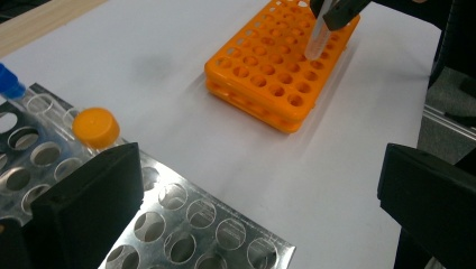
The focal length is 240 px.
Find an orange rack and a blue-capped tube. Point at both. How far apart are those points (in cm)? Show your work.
Orange rack: pixel (275, 79), depth ≈ 27.0 cm
Blue-capped tube: pixel (10, 84), depth ≈ 14.8 cm
Gap across the image ≈ 18.3 cm
Depth gap = 27.0 − 14.8 = 12.2 cm
Total distance = √(gap across the image² + depth gap²) = √(18.3² + 12.2²) = 22.0 cm
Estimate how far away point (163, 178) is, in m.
0.173
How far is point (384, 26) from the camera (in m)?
0.432
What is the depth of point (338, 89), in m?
0.341
